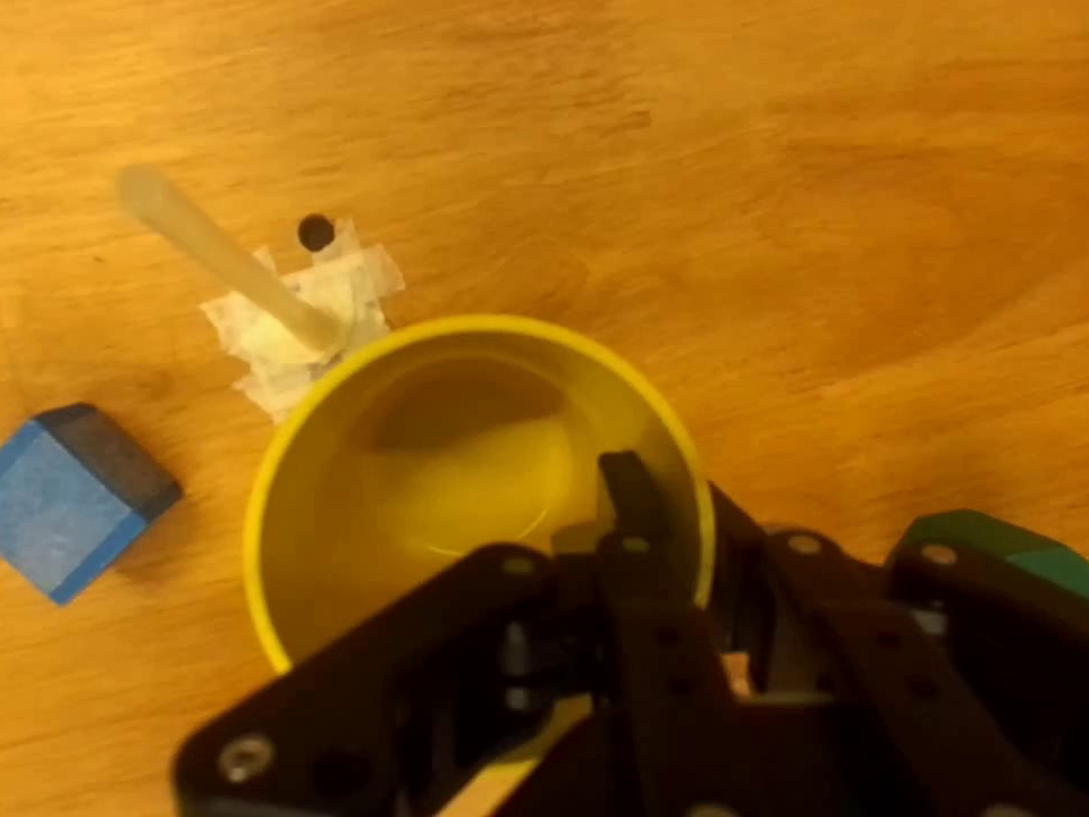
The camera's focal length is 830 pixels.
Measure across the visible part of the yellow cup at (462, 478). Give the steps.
Real size ≈ 8.0 cm
Opposite edges: (249, 513), (691, 442)
Size in the image = √((691 − 249)² + (513 − 442)²) = 448 px
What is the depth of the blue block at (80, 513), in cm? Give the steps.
Real size ≈ 3.4 cm
Opposite edges: (8, 441), (119, 552)
Size in the image = √((119 − 8)² + (552 − 441)²) = 157 px
Depth = focal length × real size / size in the image = 830 × 3.4 / 157 = 18.0 cm
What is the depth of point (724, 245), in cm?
21.8
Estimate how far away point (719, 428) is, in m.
0.23
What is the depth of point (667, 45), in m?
0.21
